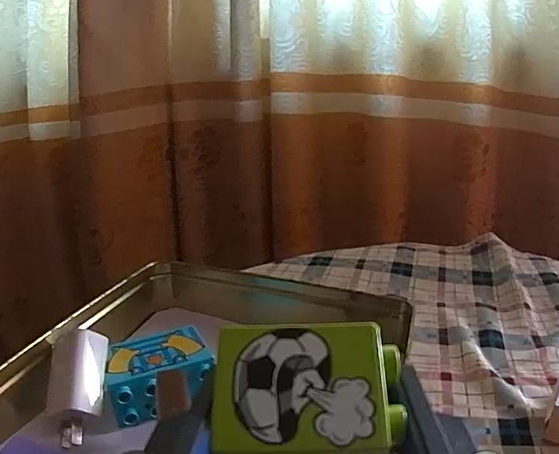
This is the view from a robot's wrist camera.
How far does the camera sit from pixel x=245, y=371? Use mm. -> 98 mm, roughly.
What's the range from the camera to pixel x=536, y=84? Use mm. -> That's 645 mm.
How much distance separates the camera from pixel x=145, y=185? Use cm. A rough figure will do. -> About 74 cm.
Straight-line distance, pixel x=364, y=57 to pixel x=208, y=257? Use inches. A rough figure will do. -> Around 17 in.
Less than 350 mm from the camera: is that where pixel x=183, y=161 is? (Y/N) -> N.
